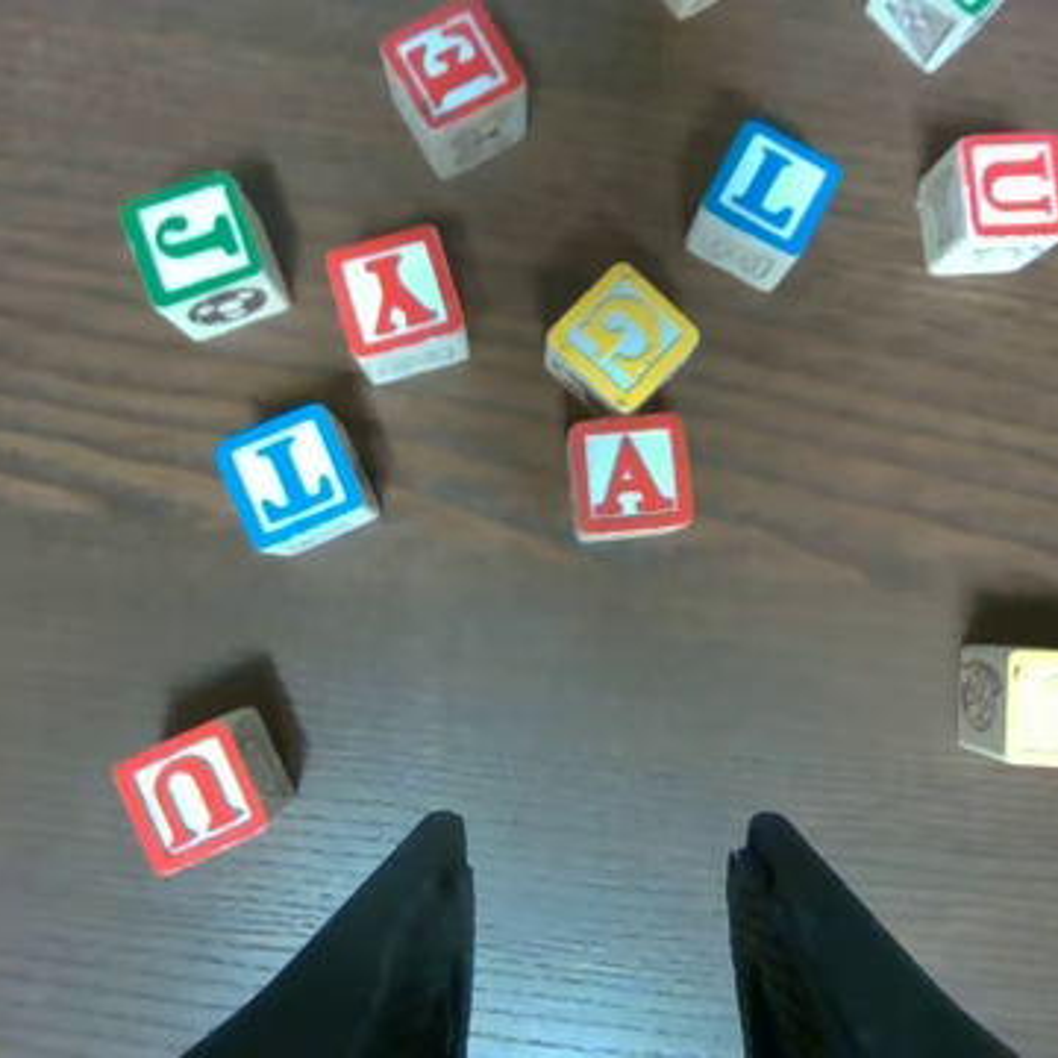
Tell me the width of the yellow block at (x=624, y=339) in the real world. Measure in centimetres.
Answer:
3.2
